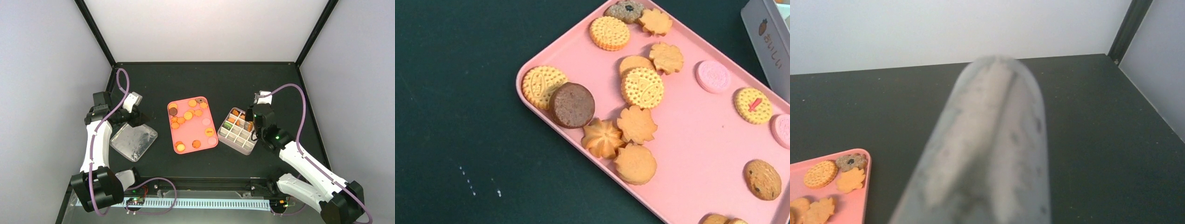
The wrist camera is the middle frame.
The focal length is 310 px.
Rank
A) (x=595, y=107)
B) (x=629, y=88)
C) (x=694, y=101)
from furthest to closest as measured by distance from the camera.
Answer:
(x=694, y=101), (x=629, y=88), (x=595, y=107)

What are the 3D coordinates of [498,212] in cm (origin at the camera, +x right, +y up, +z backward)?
(-7.9, -8.5, -26.4)

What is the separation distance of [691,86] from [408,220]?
1.007 ft

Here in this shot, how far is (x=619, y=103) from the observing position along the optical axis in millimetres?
331

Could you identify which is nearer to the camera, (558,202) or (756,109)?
(558,202)

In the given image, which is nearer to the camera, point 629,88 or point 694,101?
point 629,88

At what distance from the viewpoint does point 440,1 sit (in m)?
0.355

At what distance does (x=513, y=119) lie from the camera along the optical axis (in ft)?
0.999

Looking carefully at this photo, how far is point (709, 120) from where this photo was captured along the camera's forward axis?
341 millimetres

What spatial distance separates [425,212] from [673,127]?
0.243m

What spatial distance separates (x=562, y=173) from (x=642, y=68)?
0.140 m

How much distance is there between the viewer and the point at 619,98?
33.4cm

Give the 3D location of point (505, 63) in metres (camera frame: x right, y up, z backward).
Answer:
(-0.091, 0.050, -0.332)

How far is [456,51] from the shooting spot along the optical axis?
329 millimetres

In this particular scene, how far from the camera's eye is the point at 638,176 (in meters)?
0.280

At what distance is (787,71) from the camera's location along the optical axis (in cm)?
35.6

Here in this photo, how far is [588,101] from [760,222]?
0.695ft

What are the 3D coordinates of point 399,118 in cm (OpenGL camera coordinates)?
(-17.3, -0.6, -28.7)

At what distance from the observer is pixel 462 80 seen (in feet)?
1.031

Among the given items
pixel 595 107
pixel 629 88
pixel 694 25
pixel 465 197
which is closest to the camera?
pixel 465 197

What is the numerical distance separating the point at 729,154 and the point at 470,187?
0.260m

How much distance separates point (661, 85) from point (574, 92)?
10.0 cm

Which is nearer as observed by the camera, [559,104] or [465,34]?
[559,104]
